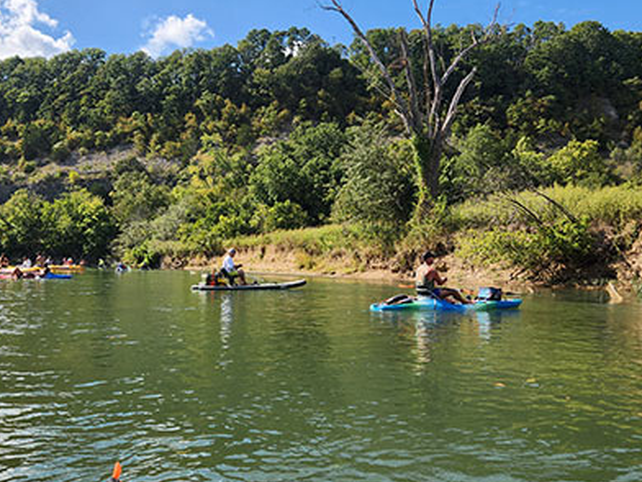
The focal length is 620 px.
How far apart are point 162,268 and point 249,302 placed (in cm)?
4160

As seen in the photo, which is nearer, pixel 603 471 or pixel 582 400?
pixel 603 471

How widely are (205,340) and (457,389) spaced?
5696 millimetres

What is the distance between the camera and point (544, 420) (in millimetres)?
6347

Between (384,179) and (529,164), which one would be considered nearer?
(384,179)

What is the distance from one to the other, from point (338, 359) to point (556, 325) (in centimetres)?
620

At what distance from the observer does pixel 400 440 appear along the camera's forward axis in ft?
18.8

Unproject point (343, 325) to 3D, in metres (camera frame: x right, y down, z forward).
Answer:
(0.49, 1.88, 13.84)

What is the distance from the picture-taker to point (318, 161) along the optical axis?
2271 inches

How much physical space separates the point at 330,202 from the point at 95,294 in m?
33.7

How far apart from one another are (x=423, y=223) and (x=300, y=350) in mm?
22735

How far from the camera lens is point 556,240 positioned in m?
23.7

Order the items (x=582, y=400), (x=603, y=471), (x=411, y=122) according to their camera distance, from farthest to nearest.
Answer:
(x=411, y=122) → (x=582, y=400) → (x=603, y=471)

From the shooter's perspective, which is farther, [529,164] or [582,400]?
[529,164]

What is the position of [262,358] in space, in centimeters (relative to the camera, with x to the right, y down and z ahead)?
(-92, 185, 985)

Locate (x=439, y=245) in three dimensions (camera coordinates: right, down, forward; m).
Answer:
(6.00, 0.21, 31.44)

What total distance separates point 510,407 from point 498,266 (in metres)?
20.8

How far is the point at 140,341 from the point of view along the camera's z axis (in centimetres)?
1163

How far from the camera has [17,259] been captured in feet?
241

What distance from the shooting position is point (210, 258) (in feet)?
179

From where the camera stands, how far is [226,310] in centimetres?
1738

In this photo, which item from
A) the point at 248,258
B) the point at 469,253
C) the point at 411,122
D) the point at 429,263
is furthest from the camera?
the point at 248,258

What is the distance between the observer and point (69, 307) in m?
18.3
